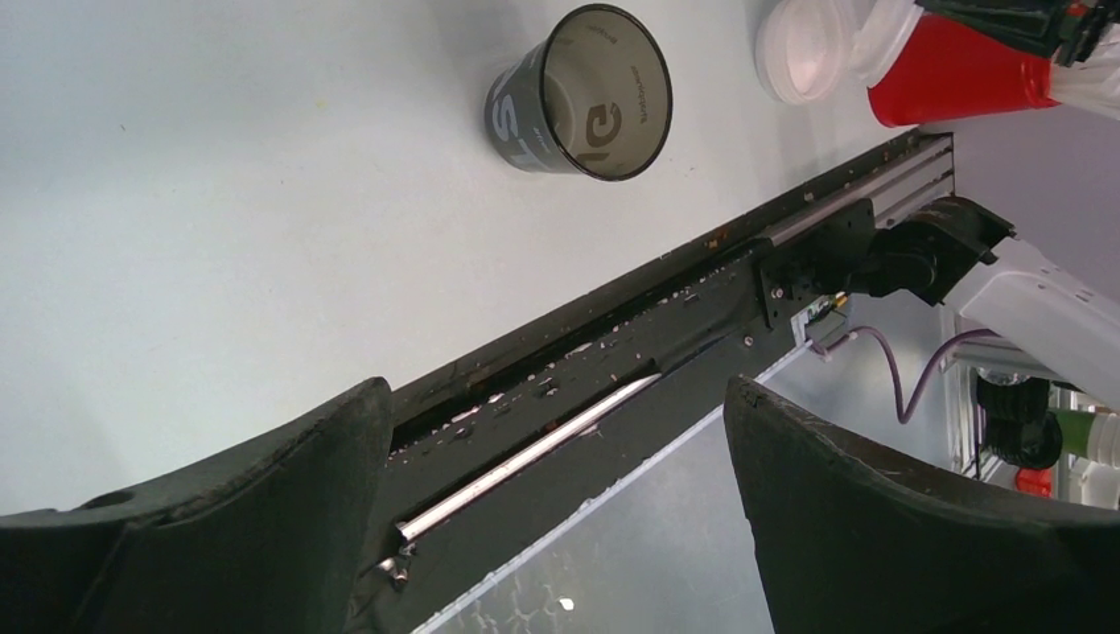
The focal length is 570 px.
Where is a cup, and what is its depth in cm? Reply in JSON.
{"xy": [581, 99], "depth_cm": 36.5}
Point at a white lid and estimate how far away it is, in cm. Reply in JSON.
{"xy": [884, 33], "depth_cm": 40.8}
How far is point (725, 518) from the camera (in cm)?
54.4
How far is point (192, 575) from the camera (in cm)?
6.9
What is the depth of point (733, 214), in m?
0.501
